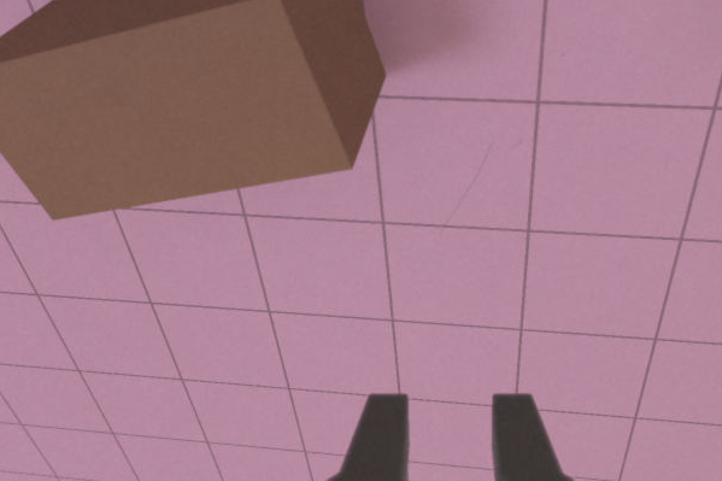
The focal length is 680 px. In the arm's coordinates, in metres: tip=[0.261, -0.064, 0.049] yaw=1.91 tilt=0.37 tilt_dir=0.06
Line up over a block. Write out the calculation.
Block: at (183, 80)
Spot straight below the gripper: (487, 92)
Offset right in the image ~ -0.061 m
Offset up in the image ~ 0.025 m
Image right, in the arm's axes = (cos(yaw), sin(yaw)) = (cos(1.91), sin(1.91)) = (-0.333, 0.943)
Image up, in the arm's axes = (-sin(yaw), cos(yaw)) = (-0.943, -0.333)
Move = offset right * image right + offset up * image up = -0.061 * (-0.333, 0.943) + 0.025 * (-0.943, -0.333) = (-0.003, -0.066) m
Target = tip + move = (0.261, -0.064) + (-0.003, -0.066) = (0.258, -0.130) m
Length of the move = sqrt((-0.003)**2 + (-0.066)**2) = 0.066 m
Already lined up (within 0.02 m)? 0.066 >= 0.02, so no
